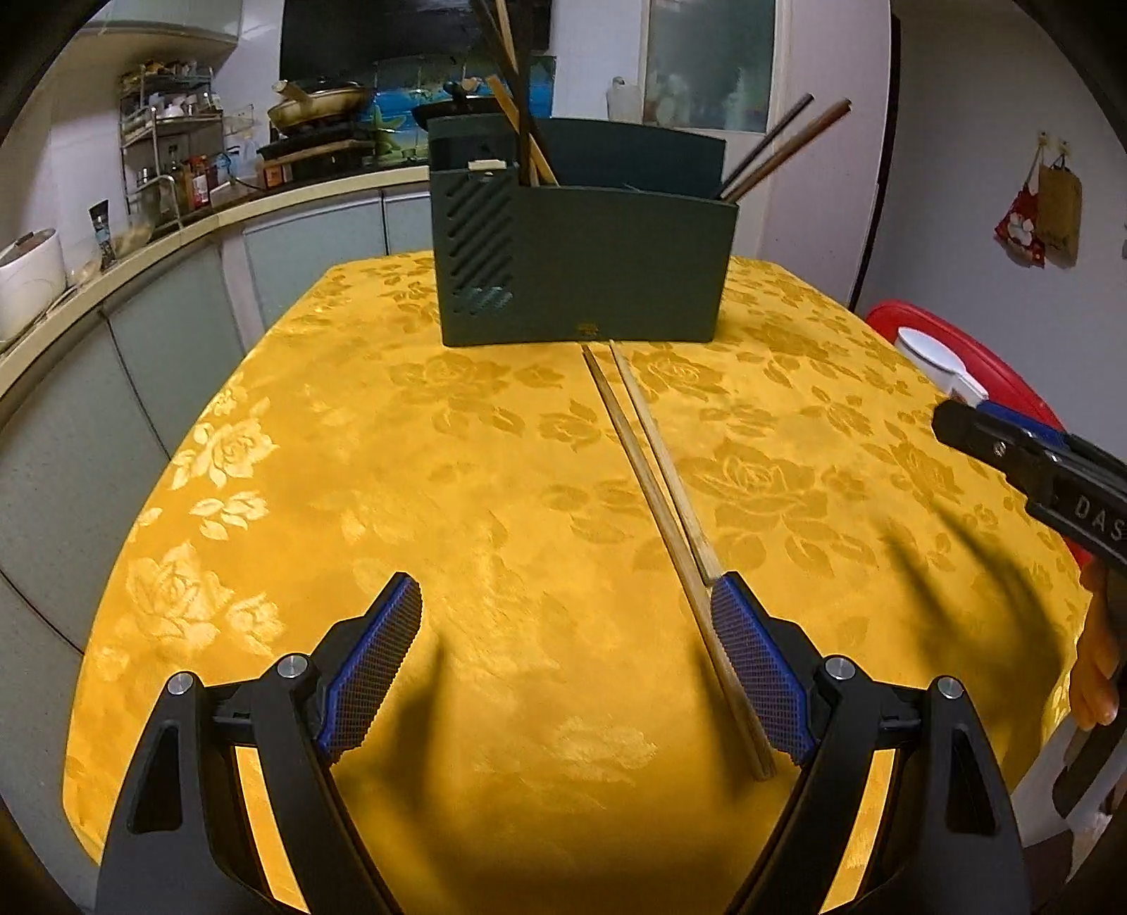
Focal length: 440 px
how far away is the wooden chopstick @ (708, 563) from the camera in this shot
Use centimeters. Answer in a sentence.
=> The z-distance from the camera to the wooden chopstick @ (708, 563) is 16.7 cm.
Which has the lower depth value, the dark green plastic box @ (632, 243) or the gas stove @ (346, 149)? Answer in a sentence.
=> Of the dark green plastic box @ (632, 243) and the gas stove @ (346, 149), the one in front from the camera's view is the dark green plastic box.
